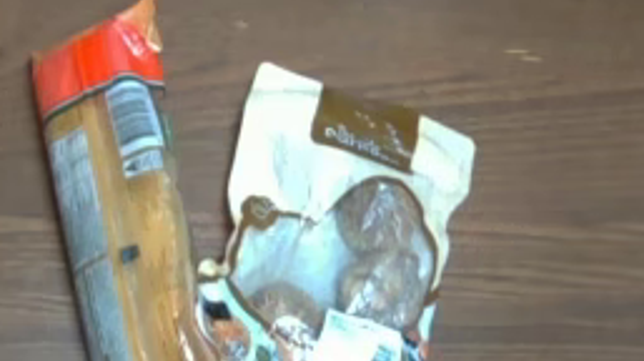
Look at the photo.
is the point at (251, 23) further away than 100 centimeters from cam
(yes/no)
no
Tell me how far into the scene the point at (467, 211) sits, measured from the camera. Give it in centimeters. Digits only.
54.8
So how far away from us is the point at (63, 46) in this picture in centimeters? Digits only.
48.5
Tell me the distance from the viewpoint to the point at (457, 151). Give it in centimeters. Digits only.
55.7
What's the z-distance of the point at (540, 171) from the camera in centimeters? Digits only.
58.1
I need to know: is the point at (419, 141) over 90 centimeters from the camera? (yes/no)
no
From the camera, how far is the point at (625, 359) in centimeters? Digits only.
52.3
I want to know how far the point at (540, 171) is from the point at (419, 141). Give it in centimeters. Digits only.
9.6
